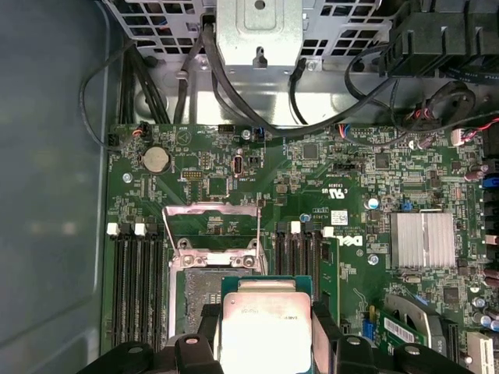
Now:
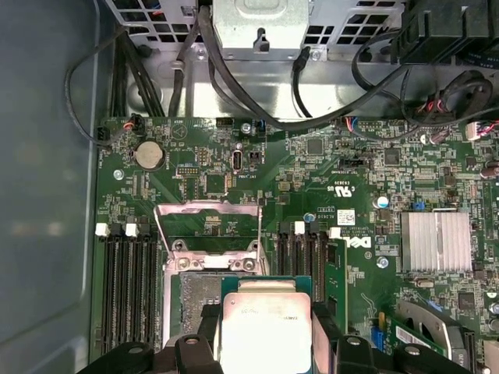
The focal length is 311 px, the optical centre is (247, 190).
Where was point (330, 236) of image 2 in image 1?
[324, 235]
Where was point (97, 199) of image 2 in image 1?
[108, 200]
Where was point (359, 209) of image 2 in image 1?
[352, 210]
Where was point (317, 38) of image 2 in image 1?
[313, 50]
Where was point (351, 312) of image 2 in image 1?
[343, 305]
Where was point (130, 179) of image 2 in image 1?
[138, 182]
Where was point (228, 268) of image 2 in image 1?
[230, 264]
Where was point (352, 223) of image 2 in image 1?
[345, 223]
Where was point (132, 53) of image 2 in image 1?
[139, 64]
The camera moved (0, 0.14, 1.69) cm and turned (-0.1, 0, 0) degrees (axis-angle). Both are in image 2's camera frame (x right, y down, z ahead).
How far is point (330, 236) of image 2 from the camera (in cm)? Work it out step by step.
Same point in image 1: (324, 235)
Lens distortion: small
With the camera's turn undone = (324, 235) rotated by (0.1, 0, 0) degrees = (324, 234)
Parallax in x = 324 - 330 = -6 px, too small to triangulate
Estimated depth: about 20.7 cm
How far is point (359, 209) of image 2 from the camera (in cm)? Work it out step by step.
Same point in image 1: (352, 210)
Lens distortion: small
With the camera's turn undone = (352, 210) rotated by (0.1, 0, 0) degrees = (352, 209)
Parallax in x = 352 - 359 = -7 px, too small to triangulate
Estimated depth: about 22.8 cm
